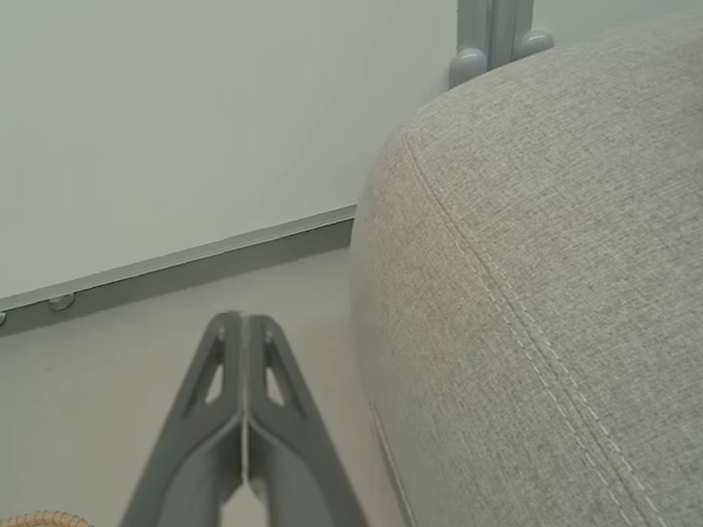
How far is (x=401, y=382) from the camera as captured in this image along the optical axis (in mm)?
318

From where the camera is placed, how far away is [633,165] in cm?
26.8

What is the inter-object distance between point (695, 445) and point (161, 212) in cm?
56.9

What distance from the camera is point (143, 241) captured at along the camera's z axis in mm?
664

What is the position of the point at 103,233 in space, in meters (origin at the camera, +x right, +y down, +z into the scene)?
(-0.290, -0.036, 0.640)

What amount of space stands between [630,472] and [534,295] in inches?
2.95

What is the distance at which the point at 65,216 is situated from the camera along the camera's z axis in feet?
2.005

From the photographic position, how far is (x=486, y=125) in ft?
1.071

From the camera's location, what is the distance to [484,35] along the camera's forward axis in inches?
24.83

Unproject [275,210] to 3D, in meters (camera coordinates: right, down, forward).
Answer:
(-0.090, -0.064, 0.690)

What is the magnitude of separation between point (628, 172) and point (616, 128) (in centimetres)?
3.2

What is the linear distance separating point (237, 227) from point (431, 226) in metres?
0.423

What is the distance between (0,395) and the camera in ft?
2.098

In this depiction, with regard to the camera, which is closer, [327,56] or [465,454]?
[465,454]

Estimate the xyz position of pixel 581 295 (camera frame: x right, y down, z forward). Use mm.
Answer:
(84, 12, 237)

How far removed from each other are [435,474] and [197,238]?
0.477 m

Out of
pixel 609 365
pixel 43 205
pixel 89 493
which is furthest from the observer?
pixel 43 205

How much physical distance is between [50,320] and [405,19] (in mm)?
575

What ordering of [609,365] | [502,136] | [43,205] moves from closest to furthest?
[609,365]
[502,136]
[43,205]

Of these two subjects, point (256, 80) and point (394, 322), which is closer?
point (394, 322)

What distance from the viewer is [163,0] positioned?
0.511 m

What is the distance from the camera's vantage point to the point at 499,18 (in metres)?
0.623
